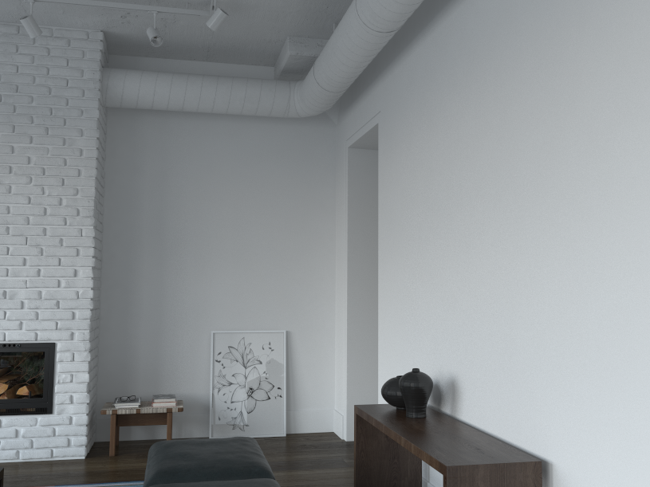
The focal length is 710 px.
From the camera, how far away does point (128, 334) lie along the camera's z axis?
5925mm

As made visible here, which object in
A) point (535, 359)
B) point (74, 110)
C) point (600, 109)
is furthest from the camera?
point (74, 110)

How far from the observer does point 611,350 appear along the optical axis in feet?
7.51

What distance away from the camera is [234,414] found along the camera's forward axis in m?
5.98

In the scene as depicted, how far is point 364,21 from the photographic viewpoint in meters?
3.92

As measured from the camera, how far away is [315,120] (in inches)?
250

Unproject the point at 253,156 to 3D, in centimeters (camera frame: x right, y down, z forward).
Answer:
(-63, -77, 623)

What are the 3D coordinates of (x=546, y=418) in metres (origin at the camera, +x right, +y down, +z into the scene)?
(0.84, 0.67, 2.69)

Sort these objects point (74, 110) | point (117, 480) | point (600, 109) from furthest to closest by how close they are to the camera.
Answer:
1. point (74, 110)
2. point (117, 480)
3. point (600, 109)

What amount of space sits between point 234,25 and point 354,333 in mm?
2635

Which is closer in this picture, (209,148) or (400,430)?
(400,430)

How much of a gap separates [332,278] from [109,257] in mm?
1908

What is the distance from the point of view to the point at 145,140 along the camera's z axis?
605 centimetres

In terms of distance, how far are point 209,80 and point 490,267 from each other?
3362 millimetres

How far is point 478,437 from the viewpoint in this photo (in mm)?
3044

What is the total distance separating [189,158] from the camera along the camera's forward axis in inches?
241

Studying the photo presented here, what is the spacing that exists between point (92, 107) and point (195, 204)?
1.19 metres

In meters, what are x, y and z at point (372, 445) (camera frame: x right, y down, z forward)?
(0.26, 1.09, 3.85)

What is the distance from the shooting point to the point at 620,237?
7.37 feet

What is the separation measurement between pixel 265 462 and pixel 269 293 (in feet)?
9.64

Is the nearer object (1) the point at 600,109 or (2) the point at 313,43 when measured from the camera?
(1) the point at 600,109

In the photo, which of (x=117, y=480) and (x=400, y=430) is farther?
(x=117, y=480)

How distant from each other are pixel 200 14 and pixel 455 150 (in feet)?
7.53
